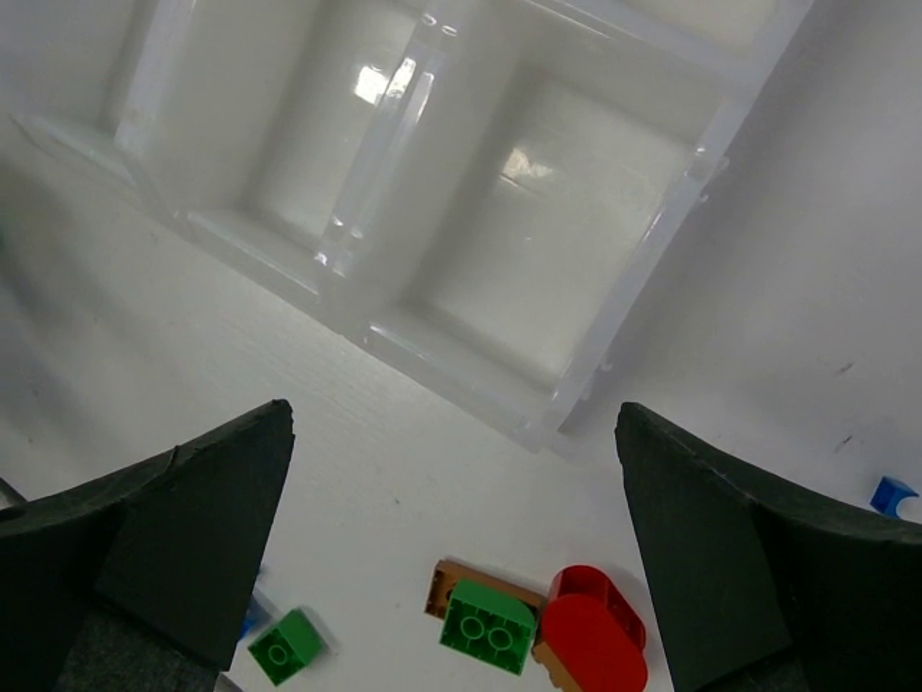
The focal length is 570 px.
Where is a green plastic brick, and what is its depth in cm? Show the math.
Position in the image: (491, 626)
Opposite edges: (448, 610), (530, 641)
Size in pixels = sqrt((530 - 448)^2 + (641 - 610)^2) = 88 px
True size: about 4.7 cm
Distance from the camera = focal length * true size / size in pixels = 570 * 4.7 / 88 = 30.4 cm
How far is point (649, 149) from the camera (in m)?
0.280
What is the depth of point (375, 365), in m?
0.336
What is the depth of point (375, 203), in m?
0.239
